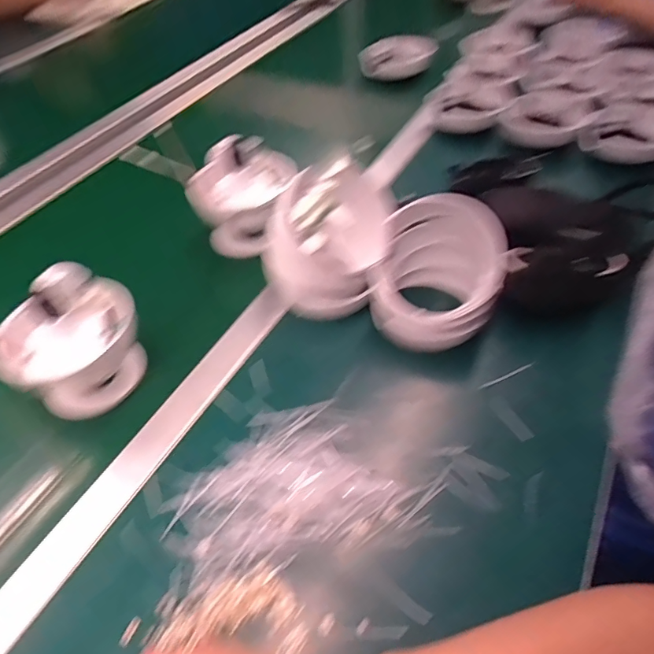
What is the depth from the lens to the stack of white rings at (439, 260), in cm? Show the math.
Edge pixels: (438, 193), (438, 352)
Physical size across the line of sight ≈ 15.5 cm
Size in pixels = 352 - 193 = 159 px
Focal length ≈ 470 px
Depth = focal length · physical size / size in pixels = 470 · 15.5 / 159 = 45.8 cm
